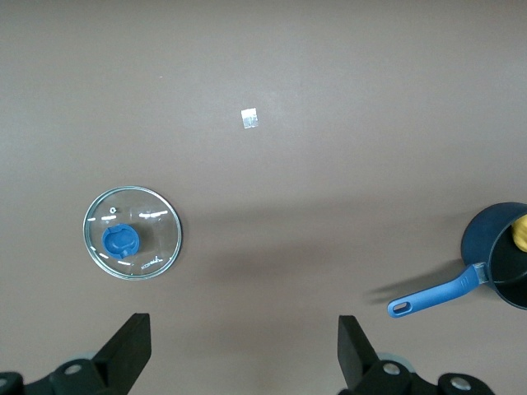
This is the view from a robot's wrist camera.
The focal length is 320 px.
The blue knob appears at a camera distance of 20.3in.
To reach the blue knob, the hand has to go left.
